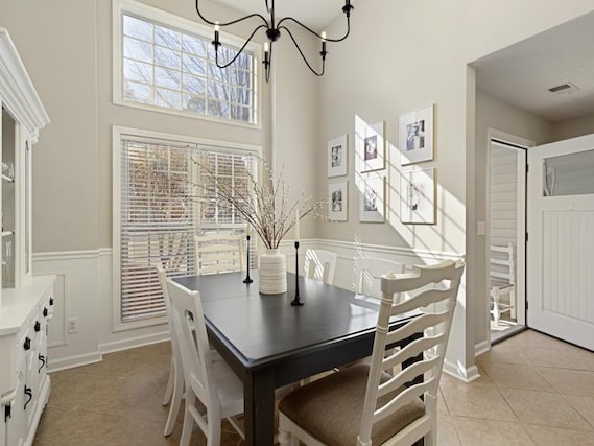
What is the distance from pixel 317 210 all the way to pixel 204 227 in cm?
149

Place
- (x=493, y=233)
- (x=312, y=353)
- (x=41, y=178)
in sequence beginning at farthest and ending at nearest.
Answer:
(x=493, y=233)
(x=41, y=178)
(x=312, y=353)

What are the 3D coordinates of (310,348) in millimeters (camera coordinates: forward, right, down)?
(1190, 56, 485)

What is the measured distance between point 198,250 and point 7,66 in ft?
5.79

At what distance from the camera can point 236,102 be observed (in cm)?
375

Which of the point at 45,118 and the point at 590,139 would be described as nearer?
the point at 45,118

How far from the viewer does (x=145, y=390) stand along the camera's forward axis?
2.33m

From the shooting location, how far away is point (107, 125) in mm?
2949

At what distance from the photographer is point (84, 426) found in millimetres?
1925

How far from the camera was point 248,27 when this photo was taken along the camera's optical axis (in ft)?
12.1

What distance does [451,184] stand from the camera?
246 cm

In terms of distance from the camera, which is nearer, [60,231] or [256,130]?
[60,231]

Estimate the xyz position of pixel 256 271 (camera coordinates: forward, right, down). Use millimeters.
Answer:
(2834, -364, 440)

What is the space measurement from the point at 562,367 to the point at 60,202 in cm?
449

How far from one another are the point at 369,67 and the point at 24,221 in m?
3.26

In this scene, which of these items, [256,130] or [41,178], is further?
[256,130]

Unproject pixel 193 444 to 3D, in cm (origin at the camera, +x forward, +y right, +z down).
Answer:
(174, -57, 123)

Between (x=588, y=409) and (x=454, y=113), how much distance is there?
7.41ft

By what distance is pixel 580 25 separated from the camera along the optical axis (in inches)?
73.5

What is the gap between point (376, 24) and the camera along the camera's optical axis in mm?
3179

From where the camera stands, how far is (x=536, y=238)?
131 inches

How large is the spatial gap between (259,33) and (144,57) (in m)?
1.36

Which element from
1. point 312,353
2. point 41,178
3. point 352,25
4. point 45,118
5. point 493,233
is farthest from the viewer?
point 493,233
